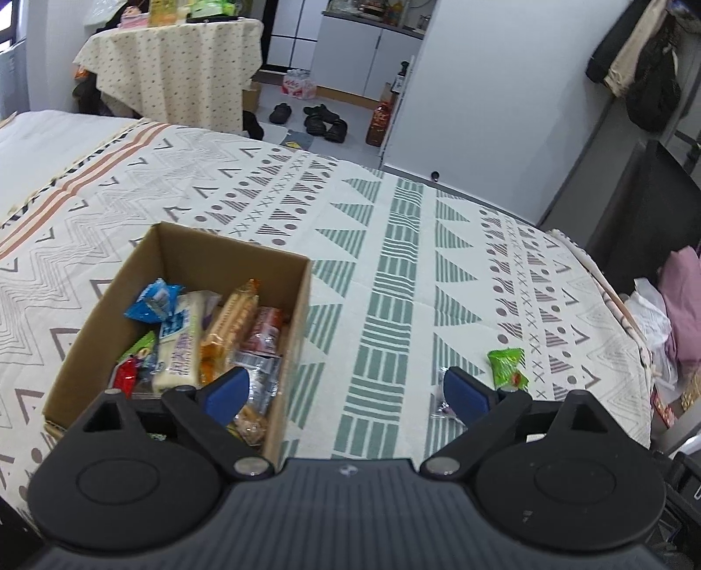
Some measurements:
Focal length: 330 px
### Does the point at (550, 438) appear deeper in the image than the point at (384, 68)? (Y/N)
N.

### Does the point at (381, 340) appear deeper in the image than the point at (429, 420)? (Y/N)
Y.

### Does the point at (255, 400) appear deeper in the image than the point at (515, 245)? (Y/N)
N.

